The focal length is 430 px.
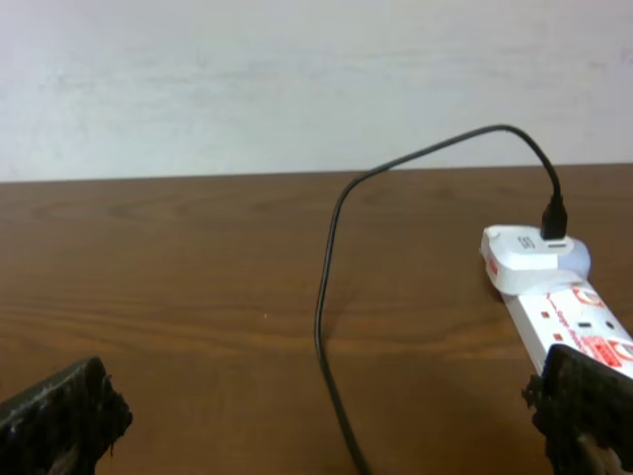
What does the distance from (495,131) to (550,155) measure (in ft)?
0.292

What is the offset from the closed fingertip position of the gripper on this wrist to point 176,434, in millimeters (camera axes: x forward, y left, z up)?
(173, 88, -90)

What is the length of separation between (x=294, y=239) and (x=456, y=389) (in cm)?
23.2

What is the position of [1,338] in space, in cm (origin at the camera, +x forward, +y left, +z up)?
(35.9, 26.7, -8.6)

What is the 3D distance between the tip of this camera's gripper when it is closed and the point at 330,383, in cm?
20.8

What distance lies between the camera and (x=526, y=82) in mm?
540

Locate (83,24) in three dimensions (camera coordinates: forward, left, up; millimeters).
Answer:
(541, 298, 273)

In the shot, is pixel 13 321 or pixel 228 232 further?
pixel 228 232

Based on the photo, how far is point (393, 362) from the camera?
30.4 centimetres

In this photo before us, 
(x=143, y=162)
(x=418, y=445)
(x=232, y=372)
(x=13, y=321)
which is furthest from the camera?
(x=143, y=162)

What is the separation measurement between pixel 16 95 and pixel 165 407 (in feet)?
1.791

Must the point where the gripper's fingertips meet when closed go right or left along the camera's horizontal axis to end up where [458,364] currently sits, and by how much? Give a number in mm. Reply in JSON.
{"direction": "right", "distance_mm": 99}

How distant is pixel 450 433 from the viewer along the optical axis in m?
0.254

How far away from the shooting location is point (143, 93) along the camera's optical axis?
22.97 inches

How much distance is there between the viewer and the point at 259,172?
0.633 metres

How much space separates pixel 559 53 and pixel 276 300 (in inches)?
18.10

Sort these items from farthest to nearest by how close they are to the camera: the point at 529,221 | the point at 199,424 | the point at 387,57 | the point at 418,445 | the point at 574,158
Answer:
the point at 574,158 > the point at 387,57 > the point at 529,221 > the point at 199,424 > the point at 418,445

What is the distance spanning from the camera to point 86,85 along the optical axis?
583 millimetres

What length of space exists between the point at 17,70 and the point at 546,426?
722 mm

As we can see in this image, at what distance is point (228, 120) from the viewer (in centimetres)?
59.7

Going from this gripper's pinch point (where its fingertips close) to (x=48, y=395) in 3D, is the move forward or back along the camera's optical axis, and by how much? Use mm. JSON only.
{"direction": "back", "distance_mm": 18}

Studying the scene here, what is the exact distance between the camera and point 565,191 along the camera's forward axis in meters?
0.496

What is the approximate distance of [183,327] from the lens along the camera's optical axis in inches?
13.84

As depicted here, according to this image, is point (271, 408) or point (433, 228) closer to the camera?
point (271, 408)

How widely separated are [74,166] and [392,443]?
24.29 inches

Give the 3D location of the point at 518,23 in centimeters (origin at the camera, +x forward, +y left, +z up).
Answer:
(50.6, -24.2, 25.6)
